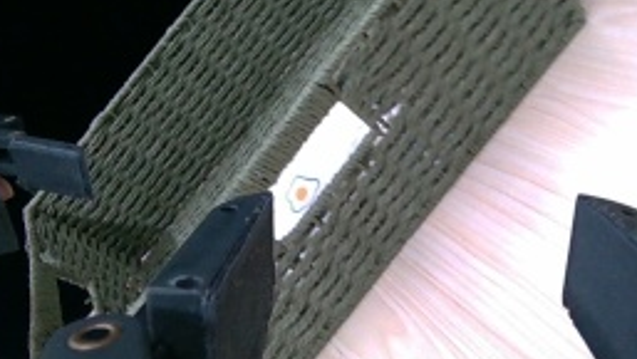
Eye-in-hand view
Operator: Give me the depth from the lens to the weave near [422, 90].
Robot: 11.8 inches.
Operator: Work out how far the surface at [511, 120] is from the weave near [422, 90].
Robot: 2.9 inches.
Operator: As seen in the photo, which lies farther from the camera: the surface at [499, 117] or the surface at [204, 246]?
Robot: The surface at [499, 117].
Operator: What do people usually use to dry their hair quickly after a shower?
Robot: A hair dryer
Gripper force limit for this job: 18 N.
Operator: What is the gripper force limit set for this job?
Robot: 18 N
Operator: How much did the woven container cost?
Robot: Can't tell from the photo
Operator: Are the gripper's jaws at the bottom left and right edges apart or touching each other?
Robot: Apart
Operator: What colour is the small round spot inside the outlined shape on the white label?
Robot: Orange
